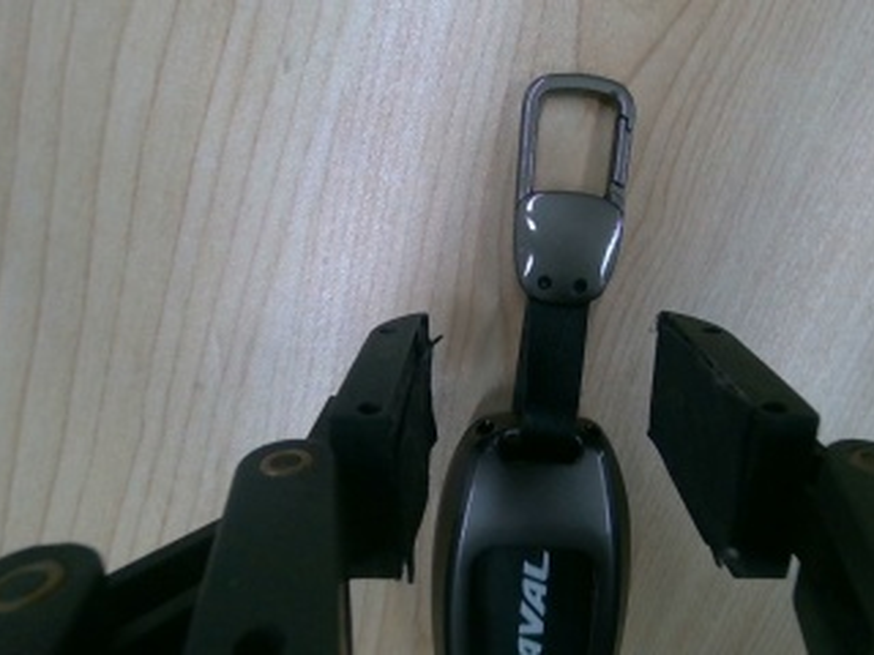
- grip width for the metal carabiner clip at (566,227): 0.8 inches
- distance from camera to the metal carabiner clip at (566,227): 4.4 inches
- longest side of the metal carabiner clip at (566,227): 1.6 inches
- depth of the key fob at (531,569): 4.7 inches
